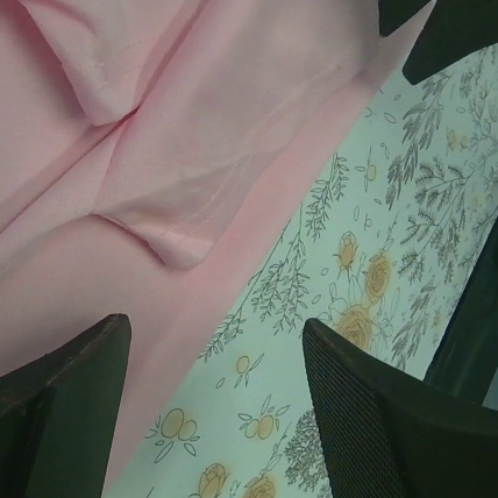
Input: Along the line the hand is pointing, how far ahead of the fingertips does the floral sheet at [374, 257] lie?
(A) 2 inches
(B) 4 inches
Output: B
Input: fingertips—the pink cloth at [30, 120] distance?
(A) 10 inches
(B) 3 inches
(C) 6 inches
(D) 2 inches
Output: B
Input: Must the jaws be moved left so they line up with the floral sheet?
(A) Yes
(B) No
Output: B
